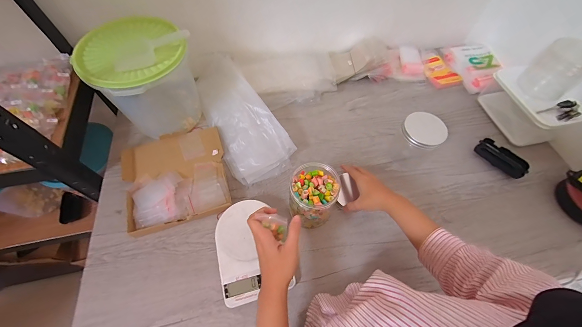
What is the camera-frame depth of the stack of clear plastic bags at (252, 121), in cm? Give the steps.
Edges: (201, 73), (278, 174)
Real size parallel to the image plane ≈ 32.0 cm
Size in pixels = √((278 − 201)² + (174 − 73)²) = 127 px
Focal length ≈ 250 px
Depth = focal length × real size ÷ size in pixels = 250 × 32.0 ÷ 127 = 63.0 cm
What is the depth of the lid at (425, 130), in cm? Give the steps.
Edges: (402, 130), (448, 130)
Real size parallel to the image plane ≈ 9.6 cm
Size in pixels = 448 − 402 = 46 px
Depth = focal length × real size ÷ size in pixels = 250 × 9.6 ÷ 46 = 52.2 cm
